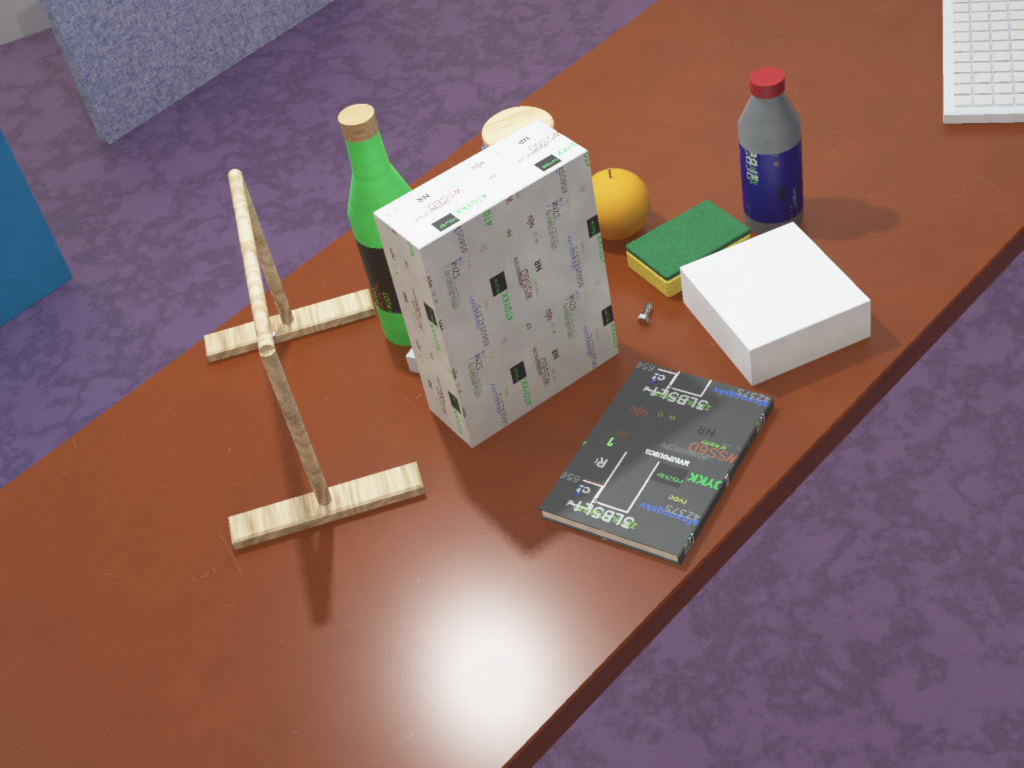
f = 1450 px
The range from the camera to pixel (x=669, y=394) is 120 cm.
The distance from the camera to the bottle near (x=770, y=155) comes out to 128 cm.
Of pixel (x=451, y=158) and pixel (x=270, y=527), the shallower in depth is pixel (x=270, y=527).
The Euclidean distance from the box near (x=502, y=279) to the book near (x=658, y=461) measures 19 cm.
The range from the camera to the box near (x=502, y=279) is 113 cm.
